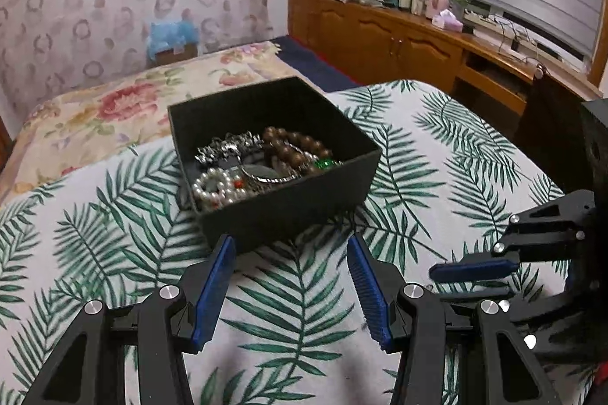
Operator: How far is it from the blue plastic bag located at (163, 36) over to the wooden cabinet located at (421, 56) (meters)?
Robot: 1.659 m or so.
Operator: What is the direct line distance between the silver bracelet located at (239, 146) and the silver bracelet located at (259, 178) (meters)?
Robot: They're about 0.064 m apart.
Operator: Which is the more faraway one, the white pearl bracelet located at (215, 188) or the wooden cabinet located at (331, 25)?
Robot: I'd go with the wooden cabinet.
